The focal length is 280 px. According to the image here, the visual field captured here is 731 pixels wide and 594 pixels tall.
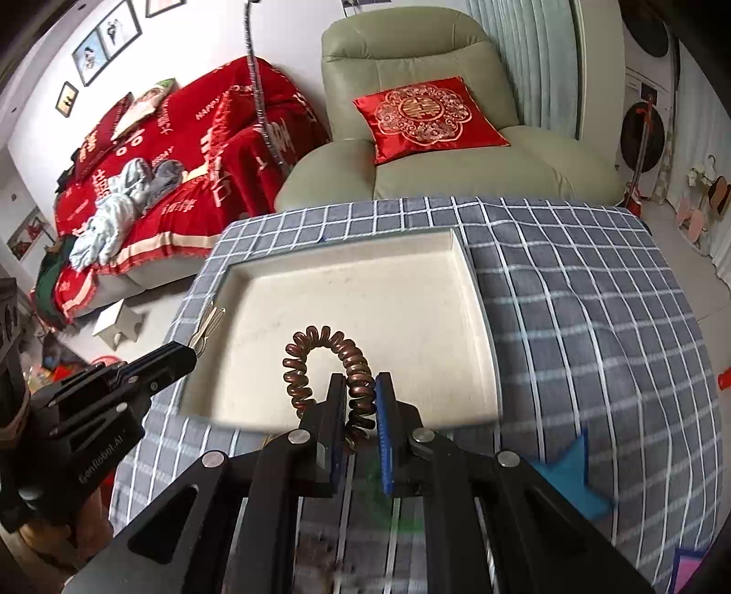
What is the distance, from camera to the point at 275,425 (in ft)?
0.76

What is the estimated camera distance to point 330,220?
41.2cm

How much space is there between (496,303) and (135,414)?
303 millimetres

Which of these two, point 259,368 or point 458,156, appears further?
point 458,156

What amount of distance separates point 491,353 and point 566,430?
10.1 centimetres

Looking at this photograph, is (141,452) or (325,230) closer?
(141,452)

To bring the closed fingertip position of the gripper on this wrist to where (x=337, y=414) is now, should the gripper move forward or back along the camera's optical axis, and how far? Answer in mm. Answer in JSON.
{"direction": "back", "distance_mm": 43}

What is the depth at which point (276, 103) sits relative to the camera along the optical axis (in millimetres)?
1021

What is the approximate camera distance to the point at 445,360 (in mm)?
238

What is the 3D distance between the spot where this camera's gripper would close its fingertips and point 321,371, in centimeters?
13.3

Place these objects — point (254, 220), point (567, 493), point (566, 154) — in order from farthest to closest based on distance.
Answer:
1. point (566, 154)
2. point (254, 220)
3. point (567, 493)

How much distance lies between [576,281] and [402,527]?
0.31 meters

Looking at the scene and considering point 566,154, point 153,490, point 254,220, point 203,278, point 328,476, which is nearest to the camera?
point 328,476

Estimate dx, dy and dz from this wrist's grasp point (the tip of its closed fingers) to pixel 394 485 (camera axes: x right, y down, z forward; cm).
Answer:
(0.8, 0.7, -6.8)

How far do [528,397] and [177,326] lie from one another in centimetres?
43.3

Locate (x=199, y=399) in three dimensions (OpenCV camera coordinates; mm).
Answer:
(-169, 93, 256)

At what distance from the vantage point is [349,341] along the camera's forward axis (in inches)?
5.16

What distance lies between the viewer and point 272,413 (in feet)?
0.79

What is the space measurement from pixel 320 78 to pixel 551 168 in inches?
49.02

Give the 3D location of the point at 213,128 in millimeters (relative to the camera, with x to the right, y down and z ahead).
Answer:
(-548, -697, 794)

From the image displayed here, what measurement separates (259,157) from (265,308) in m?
0.65

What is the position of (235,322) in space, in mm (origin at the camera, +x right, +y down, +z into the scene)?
(-150, 12, 323)

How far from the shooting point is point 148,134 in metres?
1.04

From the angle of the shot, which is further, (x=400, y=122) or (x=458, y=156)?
(x=400, y=122)

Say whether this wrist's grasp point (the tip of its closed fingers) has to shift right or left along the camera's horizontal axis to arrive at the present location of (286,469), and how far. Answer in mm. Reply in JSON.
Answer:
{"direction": "left", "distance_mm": 19}

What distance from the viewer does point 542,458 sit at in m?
0.17

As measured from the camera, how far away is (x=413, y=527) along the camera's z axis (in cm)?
16.2
